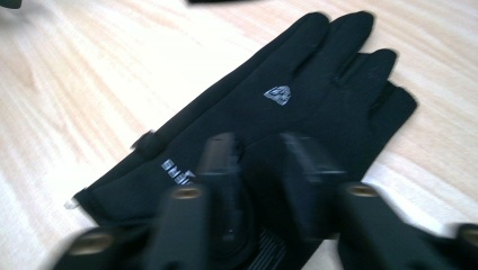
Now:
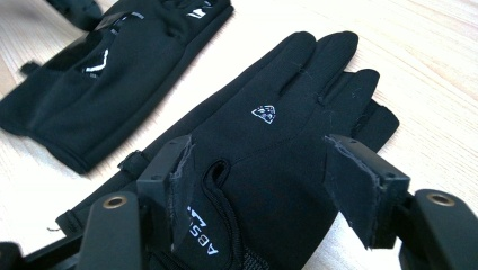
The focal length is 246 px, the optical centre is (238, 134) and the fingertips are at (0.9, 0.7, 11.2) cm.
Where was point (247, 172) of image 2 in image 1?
[261, 153]
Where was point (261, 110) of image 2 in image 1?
[275, 91]
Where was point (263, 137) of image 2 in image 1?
[277, 119]
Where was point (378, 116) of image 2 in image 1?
[395, 97]
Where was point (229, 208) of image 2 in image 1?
[244, 188]
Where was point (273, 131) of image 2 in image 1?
[287, 112]
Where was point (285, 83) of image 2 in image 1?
[299, 64]
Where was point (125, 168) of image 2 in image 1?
[140, 147]
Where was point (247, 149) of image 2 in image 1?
[261, 130]
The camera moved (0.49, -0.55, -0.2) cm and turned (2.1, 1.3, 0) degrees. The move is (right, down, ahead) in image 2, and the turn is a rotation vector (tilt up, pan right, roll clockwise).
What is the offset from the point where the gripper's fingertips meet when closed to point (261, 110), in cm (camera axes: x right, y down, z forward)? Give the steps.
In image 1: (275, 91)
Lens distortion: small
With the camera's turn undone = (275, 91) rotated by (-2.1, -1.3, 0) degrees = (269, 100)
Disparity in y = 100 − 110 = -10 px
Pixels from centre = 100 − 134 = -34 px
Depth = (focal length × move down − pixels from centre × move ahead) ÷ disparity = (246 × (-0.55) − (-34) × (-0.2)) ÷ (-10) = (-135.3 − 6.8) ÷ (-10) = -142.1 ÷ (-10) = 14.2 cm
Right of the camera = (x − centre x) × depth ÷ focal length = (261 − 238) × 14.2 ÷ 246 = 1.3 cm
Down from the camera = (y − centre y) × depth ÷ focal length = (110 − 134) × 14.2 ÷ 246 = -1.4 cm
Offset = (right, down, depth) − fingertips = (1.3, -1.4, 14.2) − (0.9, 0.7, 11.2) = (0.4, -2.1, 3.0) cm
Between the fingers? no
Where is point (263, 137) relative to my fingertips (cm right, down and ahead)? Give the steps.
In image 1: (277, 119)
Lens distortion: small
With the camera's turn undone = (277, 119) rotated by (-2.1, -1.3, 0) degrees = (271, 128)
Disparity in y = 128 − 137 = -9 px, too small to triangulate
Estimated depth ≈ 13.2 cm
Right of the camera = (x − centre x) × depth ÷ focal length = (263 − 238) × 13.2 ÷ 246 = 1.3 cm
Down from the camera = (y − centre y) × depth ÷ focal length = (137 − 134) × 13.2 ÷ 246 = 0.2 cm
Offset = (right, down, depth) − fingertips = (1.3, 0.2, 13.2) − (0.9, 0.7, 11.2) = (0.4, -0.5, 2.0) cm
Between the fingers? no
